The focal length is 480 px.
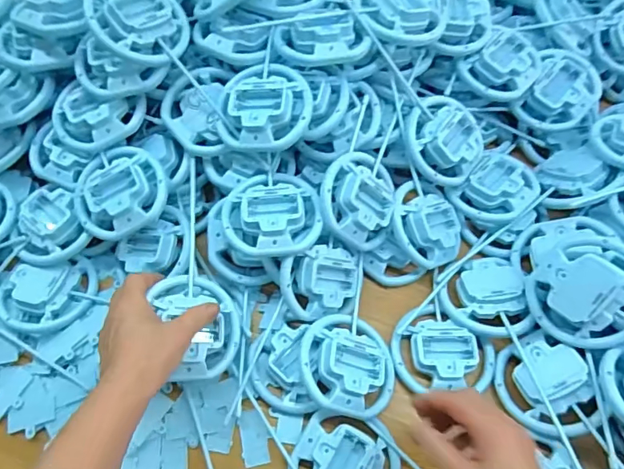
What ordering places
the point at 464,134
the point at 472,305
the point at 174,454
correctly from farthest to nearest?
1. the point at 464,134
2. the point at 472,305
3. the point at 174,454

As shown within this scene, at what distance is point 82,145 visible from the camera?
21.17 inches

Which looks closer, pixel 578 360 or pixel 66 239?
pixel 578 360

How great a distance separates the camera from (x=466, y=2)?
580 mm

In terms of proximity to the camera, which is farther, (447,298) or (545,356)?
(447,298)

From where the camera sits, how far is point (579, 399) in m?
0.454

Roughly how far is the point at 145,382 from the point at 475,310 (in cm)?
33.5

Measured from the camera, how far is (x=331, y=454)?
444mm

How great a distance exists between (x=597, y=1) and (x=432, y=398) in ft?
2.001

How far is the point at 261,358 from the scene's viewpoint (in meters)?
0.499

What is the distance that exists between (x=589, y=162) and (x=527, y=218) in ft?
0.297

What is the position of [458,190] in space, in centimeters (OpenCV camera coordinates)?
(17.3, -5.2, 57.4)

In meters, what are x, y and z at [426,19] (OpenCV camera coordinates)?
(0.126, -0.237, 0.536)

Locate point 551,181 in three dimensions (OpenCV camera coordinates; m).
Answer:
(0.282, -0.062, 0.577)

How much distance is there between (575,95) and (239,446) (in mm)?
557

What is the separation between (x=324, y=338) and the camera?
1.561 feet

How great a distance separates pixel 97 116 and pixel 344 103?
270 mm

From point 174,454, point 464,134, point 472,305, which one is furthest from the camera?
point 464,134

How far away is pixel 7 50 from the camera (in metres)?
0.537

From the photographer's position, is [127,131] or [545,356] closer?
[545,356]

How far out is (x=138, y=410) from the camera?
0.351 m

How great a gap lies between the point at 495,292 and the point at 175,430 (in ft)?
1.180

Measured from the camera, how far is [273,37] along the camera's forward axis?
533 millimetres
